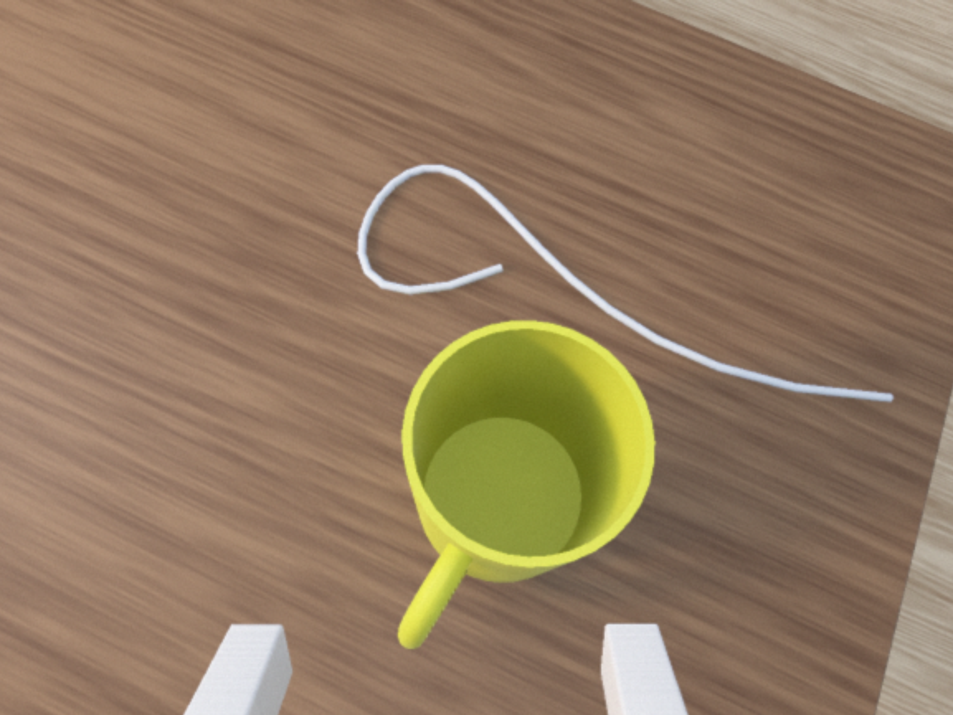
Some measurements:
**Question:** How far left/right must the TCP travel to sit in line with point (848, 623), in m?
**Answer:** 0.178 m right, approximately.

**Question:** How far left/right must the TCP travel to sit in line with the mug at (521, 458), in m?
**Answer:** 0.021 m right, approximately.

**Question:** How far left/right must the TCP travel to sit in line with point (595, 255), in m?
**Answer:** 0.065 m right, approximately.

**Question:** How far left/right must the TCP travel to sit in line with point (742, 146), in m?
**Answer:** 0.160 m right, approximately.

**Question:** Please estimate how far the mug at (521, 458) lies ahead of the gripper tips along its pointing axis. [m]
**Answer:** 0.185 m more.

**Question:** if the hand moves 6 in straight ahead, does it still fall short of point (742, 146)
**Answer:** yes

